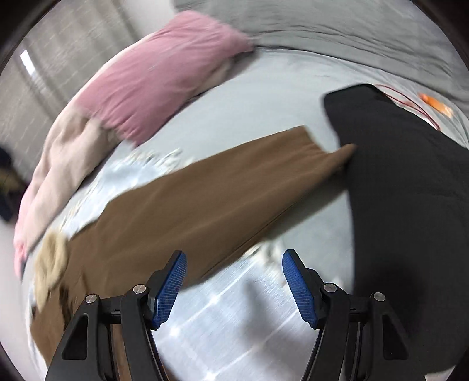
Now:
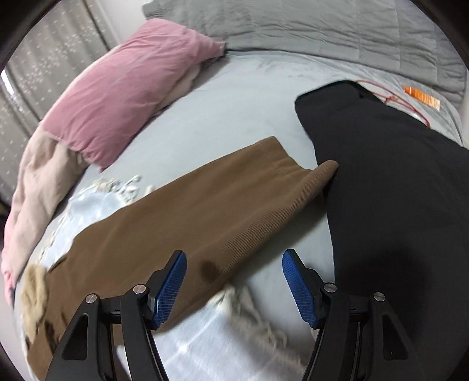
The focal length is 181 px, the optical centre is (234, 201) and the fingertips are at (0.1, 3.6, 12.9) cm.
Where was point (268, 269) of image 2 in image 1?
[297, 228]
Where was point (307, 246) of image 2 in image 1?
[329, 213]
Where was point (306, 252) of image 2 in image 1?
[329, 219]
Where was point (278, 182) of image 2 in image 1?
[306, 160]
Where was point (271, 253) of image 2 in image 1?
[300, 216]
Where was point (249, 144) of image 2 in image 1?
[282, 130]
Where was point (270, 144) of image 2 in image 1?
[300, 131]
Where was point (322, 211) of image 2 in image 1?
[343, 185]
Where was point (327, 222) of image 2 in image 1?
[348, 196]
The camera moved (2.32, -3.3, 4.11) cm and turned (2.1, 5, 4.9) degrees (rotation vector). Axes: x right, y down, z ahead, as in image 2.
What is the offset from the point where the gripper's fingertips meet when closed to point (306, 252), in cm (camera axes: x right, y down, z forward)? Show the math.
Match in image 1: (329, 219)
Lens distortion: too large to triangulate
Depth ≈ 15.0 cm
Right of the camera ≈ 6.6 cm
Down from the camera ≈ 4.7 cm
Offset = (right, down, depth) − fingertips = (6.6, 4.7, 15.0) − (0.1, 3.6, 12.9) = (6.5, 1.1, 2.1) cm
Between the fingers? no
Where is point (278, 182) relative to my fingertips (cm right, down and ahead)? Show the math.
Match in image 1: (306, 160)
Lens distortion: too large to triangulate
Depth ≈ 19.1 cm
Right of the camera = (x − centre x) × depth / focal length = (278 − 234) × 19.1 / 181 = 4.6 cm
Down from the camera = (y − centre y) × depth / focal length = (182 − 201) × 19.1 / 181 = -2.0 cm
Offset = (right, down, depth) − fingertips = (4.6, -2.0, 19.1) − (0.1, 3.6, 12.9) = (4.5, -5.6, 6.2) cm
Between the fingers? no
